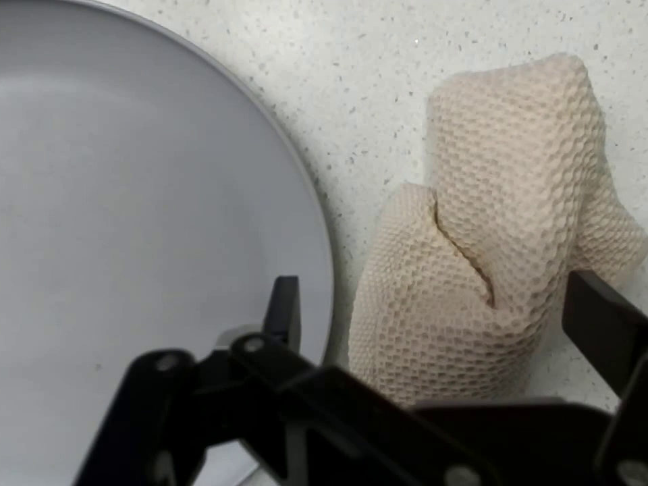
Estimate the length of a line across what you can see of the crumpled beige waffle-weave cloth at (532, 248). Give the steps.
Actual size ≈ 12.0 cm
Edges: (394, 191), (618, 284)
Size in pixels = √((618 − 394)² + (284 − 191)²) = 243 px
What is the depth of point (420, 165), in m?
0.261
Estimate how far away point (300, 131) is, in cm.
25.0
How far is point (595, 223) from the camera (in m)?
0.230
